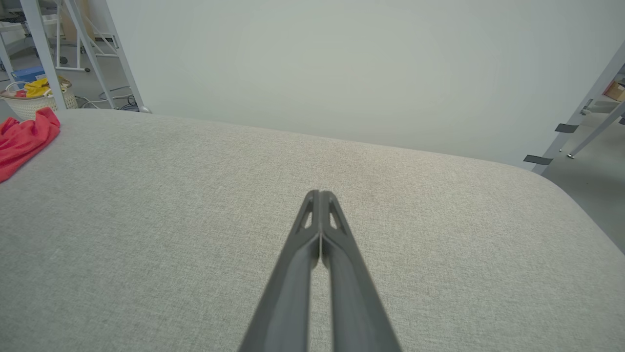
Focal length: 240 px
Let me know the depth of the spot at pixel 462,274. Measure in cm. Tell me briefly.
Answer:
Estimated at 23.7 cm.
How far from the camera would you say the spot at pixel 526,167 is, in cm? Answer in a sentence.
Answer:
It's about 61.8 cm away.
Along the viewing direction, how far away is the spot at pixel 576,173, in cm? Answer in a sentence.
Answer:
It's about 124.1 cm away.
